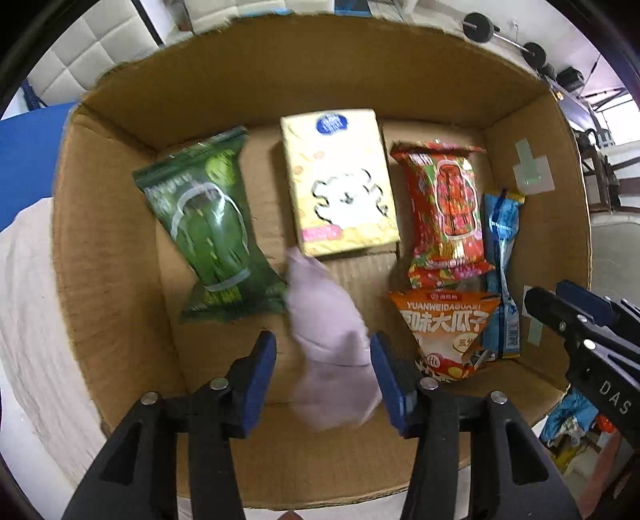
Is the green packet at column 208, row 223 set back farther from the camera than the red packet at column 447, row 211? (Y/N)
N.
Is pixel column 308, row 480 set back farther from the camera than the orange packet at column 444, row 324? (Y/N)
N.
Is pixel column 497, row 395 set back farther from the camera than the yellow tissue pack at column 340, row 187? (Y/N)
N.
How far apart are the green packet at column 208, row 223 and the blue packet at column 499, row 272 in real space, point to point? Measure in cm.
22.6 centimetres.
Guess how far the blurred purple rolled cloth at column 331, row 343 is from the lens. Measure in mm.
153 millimetres.
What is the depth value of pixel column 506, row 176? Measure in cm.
17.0 centimetres.
